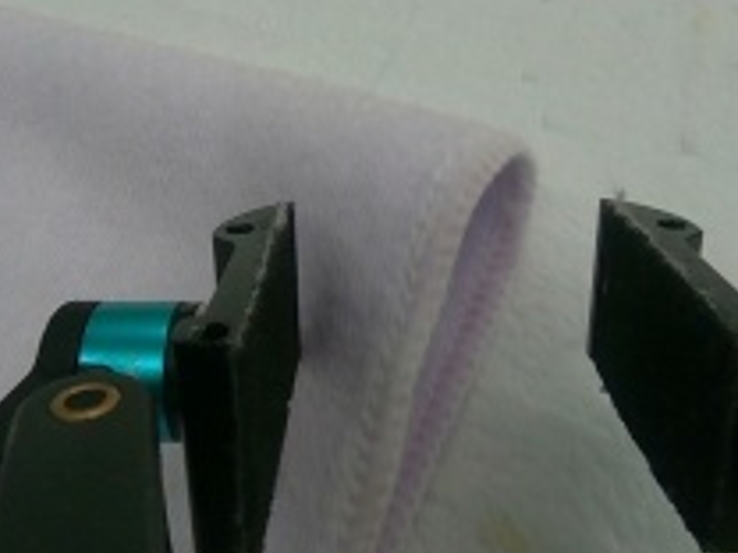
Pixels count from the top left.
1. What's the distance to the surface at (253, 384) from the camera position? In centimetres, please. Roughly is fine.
7
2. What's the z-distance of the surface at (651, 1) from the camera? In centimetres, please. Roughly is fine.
15
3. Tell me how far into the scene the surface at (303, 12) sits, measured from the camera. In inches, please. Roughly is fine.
6
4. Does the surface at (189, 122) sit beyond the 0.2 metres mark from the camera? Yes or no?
No
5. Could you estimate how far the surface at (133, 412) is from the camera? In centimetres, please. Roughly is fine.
7
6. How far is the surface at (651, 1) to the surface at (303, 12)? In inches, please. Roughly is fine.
3
